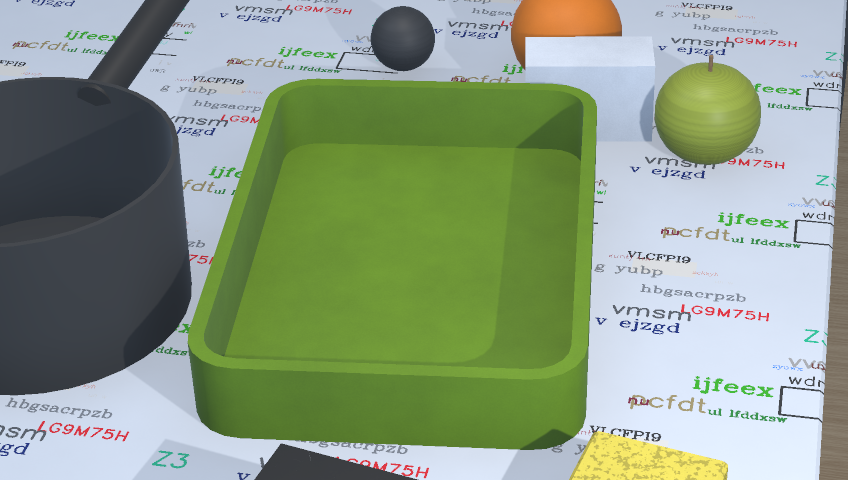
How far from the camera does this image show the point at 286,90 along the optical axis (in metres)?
1.120

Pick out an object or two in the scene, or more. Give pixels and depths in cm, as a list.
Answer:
- ball (402, 38): 119.7 cm
- tray (405, 268): 103.4 cm

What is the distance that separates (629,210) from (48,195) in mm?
341

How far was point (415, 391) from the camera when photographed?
35.19 inches

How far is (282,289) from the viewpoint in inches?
40.19

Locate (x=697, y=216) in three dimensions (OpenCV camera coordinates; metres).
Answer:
(0.160, -0.014, 1.073)

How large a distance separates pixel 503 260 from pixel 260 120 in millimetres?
173

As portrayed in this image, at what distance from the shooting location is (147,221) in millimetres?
941

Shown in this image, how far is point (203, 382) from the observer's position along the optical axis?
91.2cm

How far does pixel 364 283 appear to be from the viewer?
3.356 ft

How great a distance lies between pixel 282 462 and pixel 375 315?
18.2cm

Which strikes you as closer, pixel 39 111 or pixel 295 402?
pixel 295 402

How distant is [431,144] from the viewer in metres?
1.140

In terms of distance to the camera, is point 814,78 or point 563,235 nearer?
point 563,235

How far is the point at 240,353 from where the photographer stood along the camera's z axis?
3.197 feet

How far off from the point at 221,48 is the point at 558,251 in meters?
0.336

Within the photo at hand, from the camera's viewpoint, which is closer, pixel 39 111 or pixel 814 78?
pixel 39 111

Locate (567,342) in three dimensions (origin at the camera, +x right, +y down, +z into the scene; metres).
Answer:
(0.076, 0.054, 0.973)
